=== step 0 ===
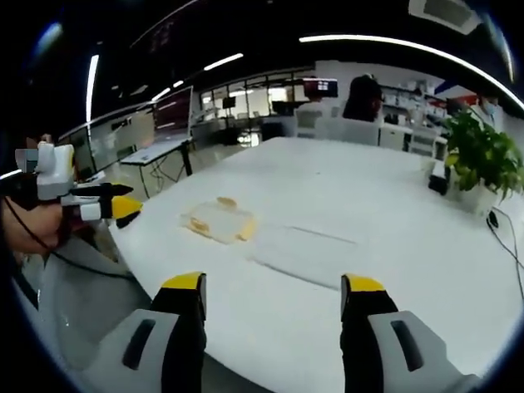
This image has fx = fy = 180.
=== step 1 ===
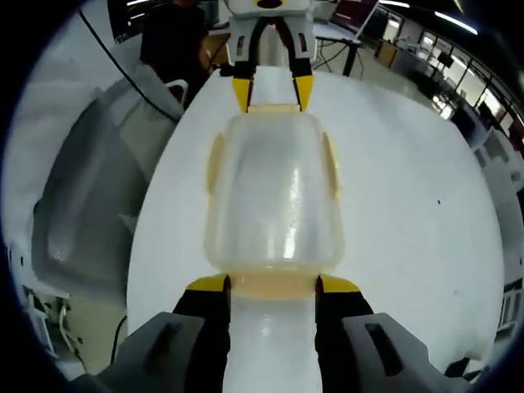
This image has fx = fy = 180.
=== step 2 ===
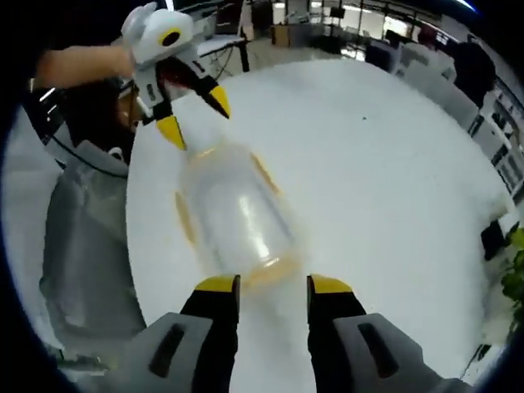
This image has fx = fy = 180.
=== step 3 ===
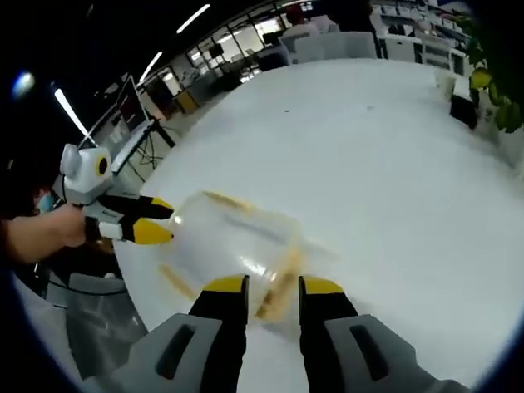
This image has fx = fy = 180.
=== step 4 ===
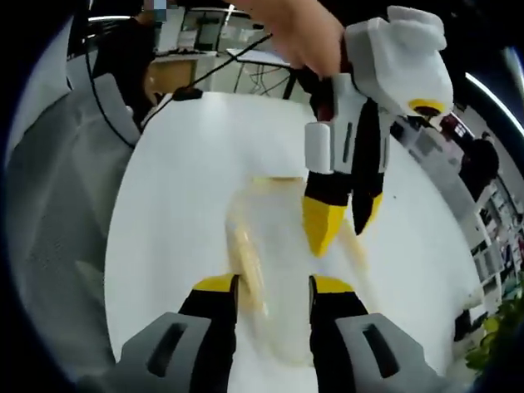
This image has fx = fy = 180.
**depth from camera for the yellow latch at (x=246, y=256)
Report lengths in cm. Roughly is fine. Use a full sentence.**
Looking through the camera, the yellow latch at (x=246, y=256) is about 20 centimetres away.

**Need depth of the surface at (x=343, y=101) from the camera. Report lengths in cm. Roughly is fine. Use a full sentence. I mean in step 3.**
The range from the camera to the surface at (x=343, y=101) is 35 centimetres.

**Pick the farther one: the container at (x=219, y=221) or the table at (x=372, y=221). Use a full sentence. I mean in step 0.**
Of the two, the container at (x=219, y=221) and the table at (x=372, y=221), the farther is the container.

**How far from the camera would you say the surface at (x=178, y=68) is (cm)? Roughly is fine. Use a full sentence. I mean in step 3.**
The distance from the camera to the surface at (x=178, y=68) is 399 centimetres.

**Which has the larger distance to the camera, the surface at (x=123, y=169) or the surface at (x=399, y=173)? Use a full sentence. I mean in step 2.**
Given the surface at (x=123, y=169) and the surface at (x=399, y=173), the farther one from the lens is the surface at (x=123, y=169).

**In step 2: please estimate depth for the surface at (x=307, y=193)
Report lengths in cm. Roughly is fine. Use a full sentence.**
From the lens, the surface at (x=307, y=193) is about 26 centimetres away.

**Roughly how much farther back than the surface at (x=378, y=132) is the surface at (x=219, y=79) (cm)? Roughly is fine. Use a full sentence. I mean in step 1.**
Compared with the surface at (x=378, y=132), the surface at (x=219, y=79) is farther from the lens by 12 centimetres.

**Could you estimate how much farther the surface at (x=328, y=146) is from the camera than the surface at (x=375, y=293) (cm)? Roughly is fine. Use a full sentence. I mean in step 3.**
From the camera, the surface at (x=328, y=146) is more distant than the surface at (x=375, y=293) by 15 centimetres.

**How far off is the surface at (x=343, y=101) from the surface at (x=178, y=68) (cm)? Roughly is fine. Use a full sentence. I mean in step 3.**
Measured point to point, the surface at (x=178, y=68) and the surface at (x=343, y=101) are 601 centimetres apart.

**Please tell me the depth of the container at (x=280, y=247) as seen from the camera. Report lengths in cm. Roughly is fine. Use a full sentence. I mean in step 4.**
The depth of the container at (x=280, y=247) is 22 centimetres.

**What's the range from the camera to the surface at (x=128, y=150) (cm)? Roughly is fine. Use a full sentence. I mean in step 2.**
The camera is separated from the surface at (x=128, y=150) by 68 centimetres.

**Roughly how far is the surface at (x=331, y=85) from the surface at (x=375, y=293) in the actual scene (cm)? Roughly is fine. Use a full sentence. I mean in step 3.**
The distance separating the surface at (x=331, y=85) and the surface at (x=375, y=293) is roughly 55 centimetres.

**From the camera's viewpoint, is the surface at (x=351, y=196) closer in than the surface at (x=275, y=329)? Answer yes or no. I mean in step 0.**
No

